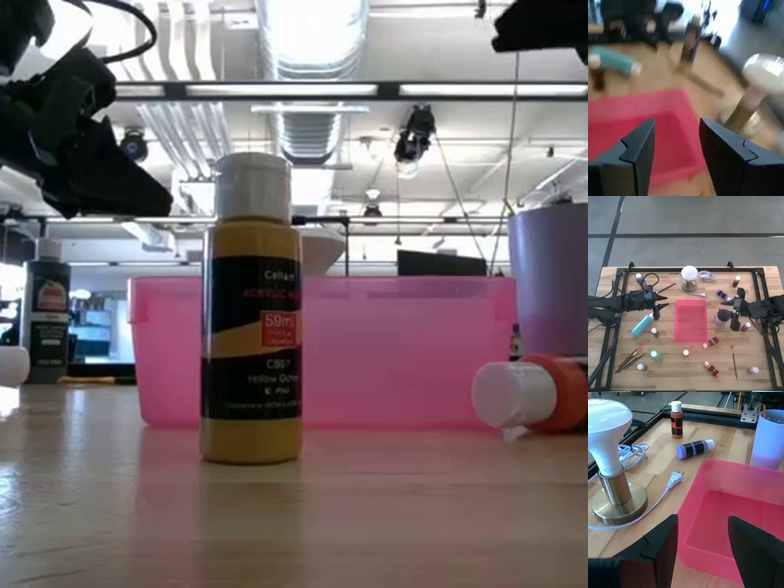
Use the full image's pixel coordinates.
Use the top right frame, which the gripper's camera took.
Is the fingertip distance to the tray near x=633, y=122 shorter than 20 centimeters?
Answer:
no
